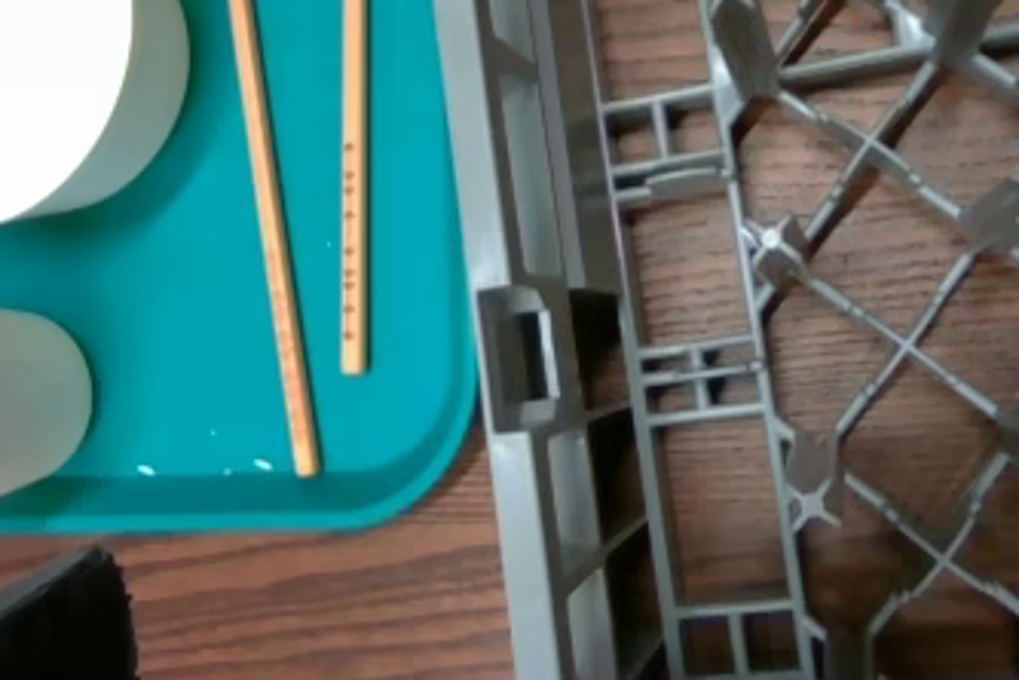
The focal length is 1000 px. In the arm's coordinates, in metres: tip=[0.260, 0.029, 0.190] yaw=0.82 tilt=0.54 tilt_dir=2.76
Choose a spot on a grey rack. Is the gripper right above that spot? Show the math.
Grey rack: pixel (1011, 154)
Where the gripper would land: (745, 415)
Gap right in the picture: about 0.073 m
Gap up in the picture: about 0.074 m
Picture right, in the arm's axes = (cos(yaw), sin(yaw)) = (cos(0.82), sin(0.82)) = (0.682, 0.731)
Picture up, in the arm's axes = (-sin(yaw), cos(yaw)) = (-0.731, 0.682)
Move = gap right * picture right + gap up * picture up = 0.073 * (0.682, 0.731) + 0.074 * (-0.731, 0.682) = (-0.004, 0.104) m
Target = tip + move = (0.260, 0.029) + (-0.004, 0.104) = (0.256, 0.133) m
Length of the move = sqrt((-0.004)^2 + 0.104^2) = 0.104 m
Lined up (within 0.02 m)? 0.104 >= 0.02, so no
